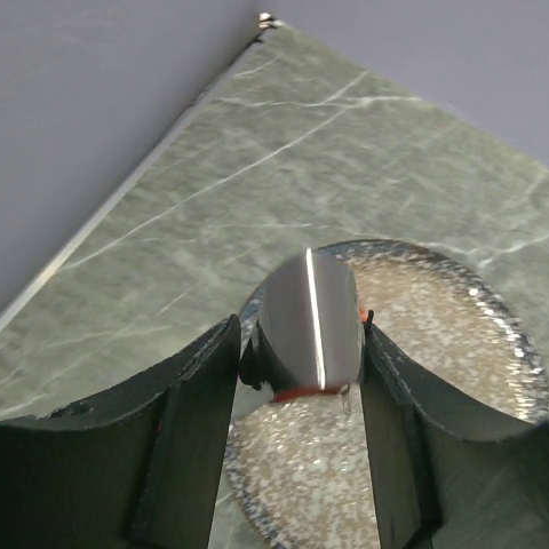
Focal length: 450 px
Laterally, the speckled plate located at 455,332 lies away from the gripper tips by one hundred twenty-six millimetres right.
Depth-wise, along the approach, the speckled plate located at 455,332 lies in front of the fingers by one hundred thirty-three millimetres.
